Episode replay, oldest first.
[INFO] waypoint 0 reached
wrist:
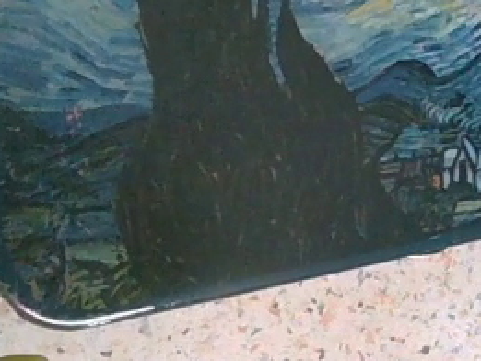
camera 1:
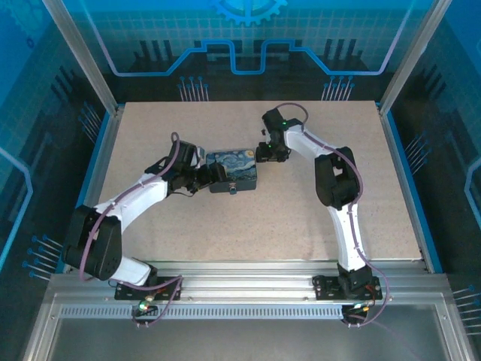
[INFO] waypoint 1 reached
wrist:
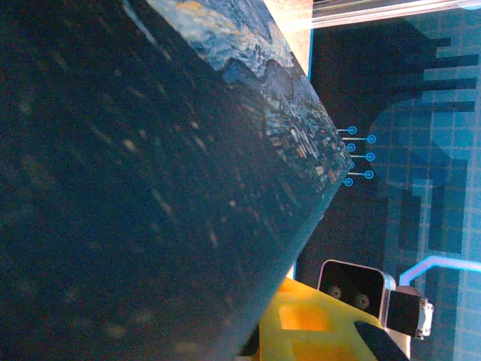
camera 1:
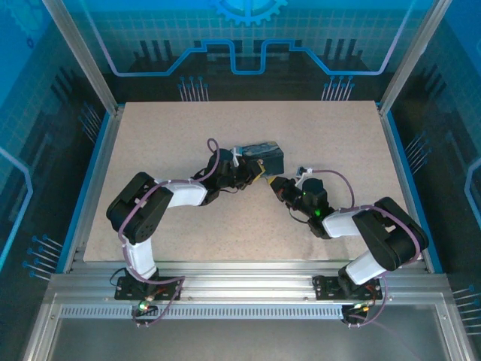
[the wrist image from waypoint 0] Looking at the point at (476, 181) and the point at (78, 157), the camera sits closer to the point at (78, 157).
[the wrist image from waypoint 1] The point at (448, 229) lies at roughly 54 cm from the camera.
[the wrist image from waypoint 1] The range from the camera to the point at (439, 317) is 54 cm.
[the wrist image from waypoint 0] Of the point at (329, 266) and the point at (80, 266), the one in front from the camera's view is the point at (80, 266).
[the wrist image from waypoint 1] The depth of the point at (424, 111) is 57 cm.
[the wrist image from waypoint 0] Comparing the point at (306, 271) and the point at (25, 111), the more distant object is the point at (306, 271).
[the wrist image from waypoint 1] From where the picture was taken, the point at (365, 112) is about 61 cm away.
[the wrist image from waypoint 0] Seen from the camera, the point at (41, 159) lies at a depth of 10 cm.
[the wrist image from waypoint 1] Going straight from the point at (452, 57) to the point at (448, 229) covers 33 cm.
